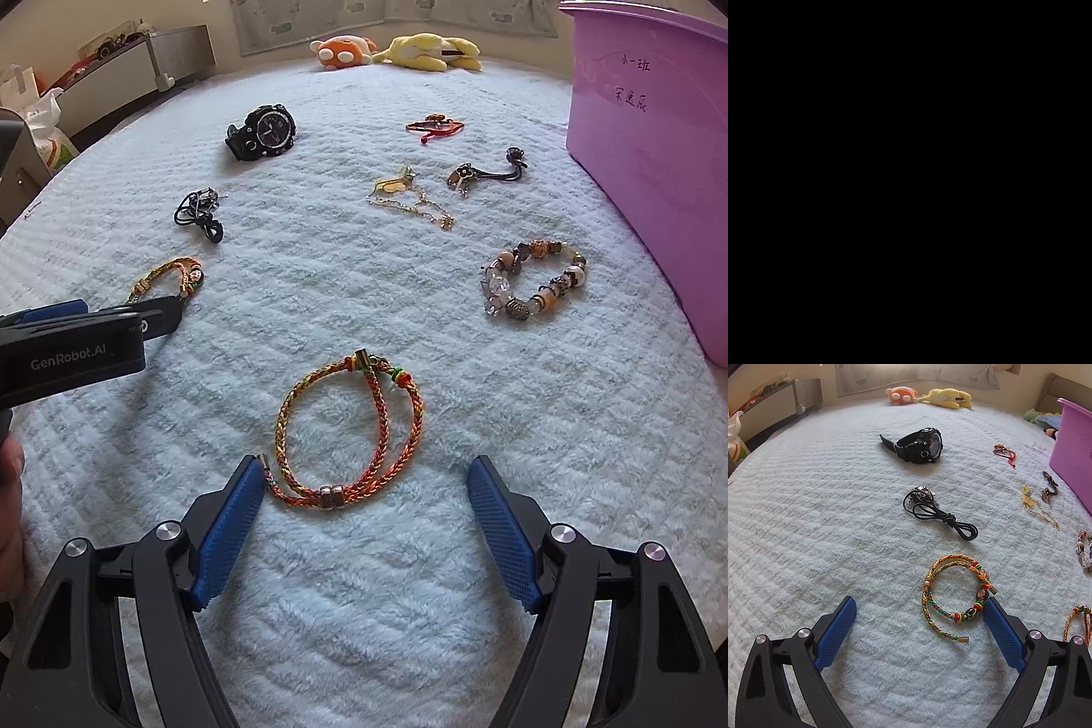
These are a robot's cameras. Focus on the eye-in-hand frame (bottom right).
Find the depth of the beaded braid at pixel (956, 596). 11.6cm
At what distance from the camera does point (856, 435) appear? 31.8cm
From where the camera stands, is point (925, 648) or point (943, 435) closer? point (925, 648)
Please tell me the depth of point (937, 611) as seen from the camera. 11.0cm
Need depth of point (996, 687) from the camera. 7.4cm
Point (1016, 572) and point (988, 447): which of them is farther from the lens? point (988, 447)
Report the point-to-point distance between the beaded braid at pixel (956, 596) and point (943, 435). 33.0cm
